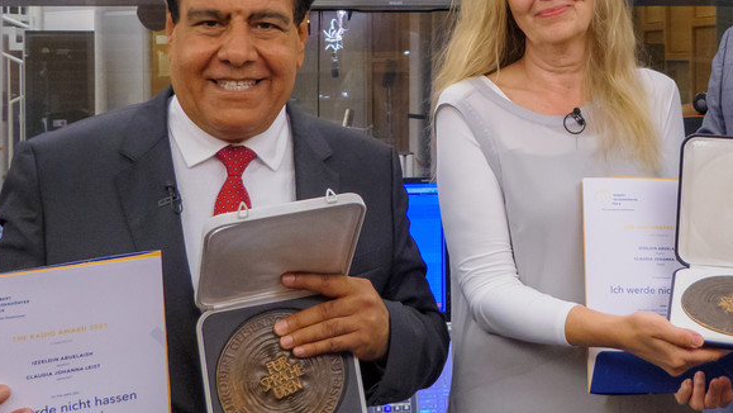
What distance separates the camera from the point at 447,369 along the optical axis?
278 cm

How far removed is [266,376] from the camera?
129cm

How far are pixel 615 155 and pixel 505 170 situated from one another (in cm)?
23

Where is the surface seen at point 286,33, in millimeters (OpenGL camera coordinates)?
(-138, 300, -1470)

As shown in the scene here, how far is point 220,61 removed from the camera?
4.71ft

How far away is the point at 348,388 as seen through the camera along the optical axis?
1328 millimetres

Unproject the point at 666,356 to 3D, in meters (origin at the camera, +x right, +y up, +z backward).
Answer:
(0.51, -0.26, -1.41)

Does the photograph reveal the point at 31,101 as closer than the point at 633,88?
No

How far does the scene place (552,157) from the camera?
5.47ft

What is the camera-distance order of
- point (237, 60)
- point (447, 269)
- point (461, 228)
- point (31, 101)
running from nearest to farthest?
point (237, 60)
point (461, 228)
point (447, 269)
point (31, 101)

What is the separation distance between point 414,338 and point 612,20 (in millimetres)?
846

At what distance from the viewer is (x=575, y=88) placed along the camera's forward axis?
178 centimetres

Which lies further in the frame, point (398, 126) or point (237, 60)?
point (398, 126)

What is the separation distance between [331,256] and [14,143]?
10.6ft

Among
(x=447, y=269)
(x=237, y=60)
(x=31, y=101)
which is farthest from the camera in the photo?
(x=31, y=101)

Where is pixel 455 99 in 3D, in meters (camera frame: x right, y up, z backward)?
(0.18, 0.22, -1.74)

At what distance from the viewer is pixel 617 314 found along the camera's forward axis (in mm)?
1547

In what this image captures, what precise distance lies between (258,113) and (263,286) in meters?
0.33

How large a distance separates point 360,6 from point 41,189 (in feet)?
7.94

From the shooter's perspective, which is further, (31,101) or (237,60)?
(31,101)

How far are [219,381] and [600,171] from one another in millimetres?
847

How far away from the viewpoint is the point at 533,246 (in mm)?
1651

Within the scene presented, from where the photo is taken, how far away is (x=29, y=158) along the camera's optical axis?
1.44 meters
